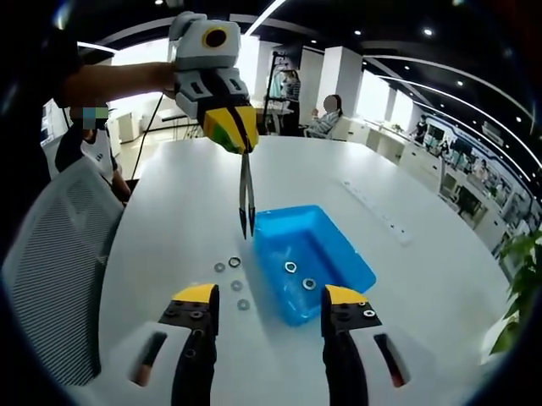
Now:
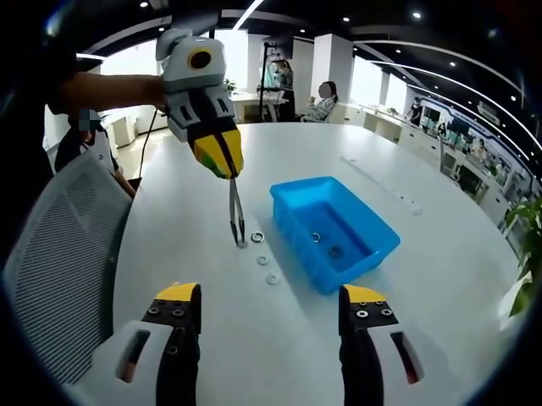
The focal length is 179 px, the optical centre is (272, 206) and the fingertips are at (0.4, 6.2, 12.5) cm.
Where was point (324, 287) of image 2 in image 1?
[293, 319]
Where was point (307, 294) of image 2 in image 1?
[276, 324]
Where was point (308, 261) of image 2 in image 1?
[280, 291]
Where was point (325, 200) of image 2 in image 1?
[308, 228]
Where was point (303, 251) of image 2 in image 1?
[277, 281]
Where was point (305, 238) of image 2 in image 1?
[280, 267]
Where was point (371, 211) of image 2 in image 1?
[350, 245]
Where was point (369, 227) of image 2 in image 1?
[348, 262]
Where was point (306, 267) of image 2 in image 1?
[278, 297]
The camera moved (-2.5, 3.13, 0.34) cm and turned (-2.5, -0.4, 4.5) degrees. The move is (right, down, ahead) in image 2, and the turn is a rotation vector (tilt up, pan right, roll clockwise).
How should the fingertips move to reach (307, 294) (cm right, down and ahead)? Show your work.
Match in image 1: (276, 324)
Lens distortion: too large to triangulate
Estimated depth ≈ 18.7 cm
Right of the camera ≈ 4.1 cm
Down from the camera ≈ 10.2 cm
From the fingertips = (right, down, depth) − fingertips = (4.1, 10.2, 18.7) − (0.4, 6.2, 12.5) = (3.7, 4.0, 6.2) cm
Between the fingers? no
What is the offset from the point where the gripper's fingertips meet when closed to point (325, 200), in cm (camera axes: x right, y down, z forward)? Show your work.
Match in image 1: (308, 228)
Lens distortion: too large to triangulate
Estimated depth ≈ 31.4 cm
Right of the camera ≈ 9.7 cm
Down from the camera ≈ -1.3 cm
From the fingertips = (right, down, depth) − fingertips = (9.7, -1.3, 31.4) − (0.4, 6.2, 12.5) = (9.3, -7.5, 18.9) cm
Between the fingers? no
